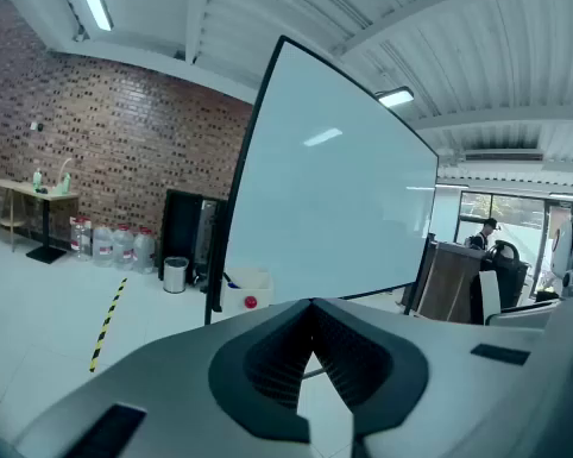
Q1. How much distance separates the camera from the point at (206, 173)? A rough figure will do.
A1. 229 cm.

Q2. How much distance separates the camera from the point at (444, 286)? A rough figure will do.
A2. 160 cm.

Q3. How much distance separates the camera from the point at (243, 250)? A rough figure will do.
A3. 57 cm.

Q4. How much distance separates the camera from the point at (381, 194)? A rough figure will do.
A4. 76 cm.

Q5. How much distance separates the camera from the point at (211, 155)? A rough figure will do.
A5. 226 cm.

